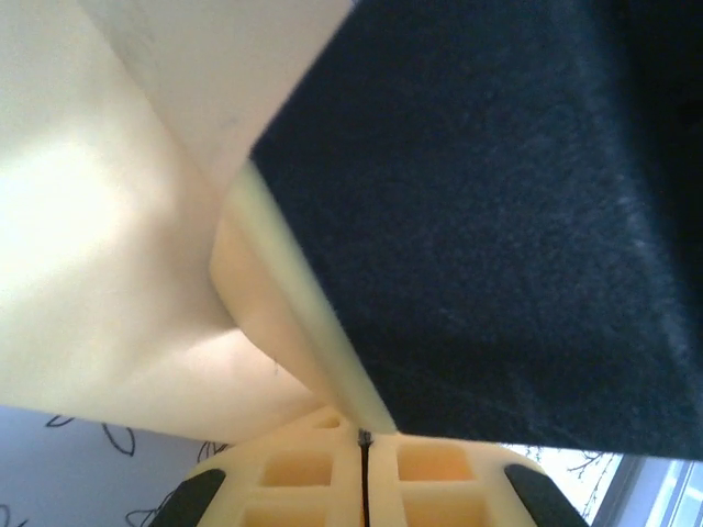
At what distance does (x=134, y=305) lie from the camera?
71mm

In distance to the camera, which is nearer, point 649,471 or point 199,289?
point 199,289

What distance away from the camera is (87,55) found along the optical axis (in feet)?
0.220

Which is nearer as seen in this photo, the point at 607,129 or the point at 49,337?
the point at 607,129

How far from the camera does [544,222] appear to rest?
0.037 meters

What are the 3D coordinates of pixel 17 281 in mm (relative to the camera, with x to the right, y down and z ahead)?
(-50, 3, 63)

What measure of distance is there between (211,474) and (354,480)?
2.1cm

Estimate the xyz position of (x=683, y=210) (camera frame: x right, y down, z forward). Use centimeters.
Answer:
(2.6, -0.4, 3.4)

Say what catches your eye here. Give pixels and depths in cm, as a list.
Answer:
- paper (110,275): 6.9 cm

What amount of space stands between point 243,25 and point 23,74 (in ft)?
0.123

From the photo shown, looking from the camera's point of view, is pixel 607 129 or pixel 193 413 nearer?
pixel 607 129

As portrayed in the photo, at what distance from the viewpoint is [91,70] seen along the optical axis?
0.068 meters

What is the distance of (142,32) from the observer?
72 millimetres

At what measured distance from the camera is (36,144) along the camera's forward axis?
6.3cm

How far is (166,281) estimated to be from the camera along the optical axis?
7.4 cm

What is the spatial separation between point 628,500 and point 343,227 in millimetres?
210

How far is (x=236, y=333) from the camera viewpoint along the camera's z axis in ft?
0.266
